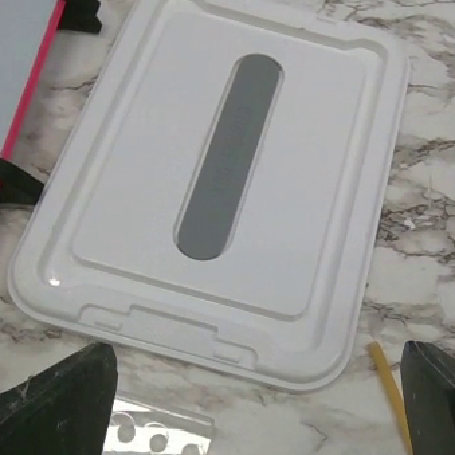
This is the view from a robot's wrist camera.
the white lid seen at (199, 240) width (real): 21.2cm
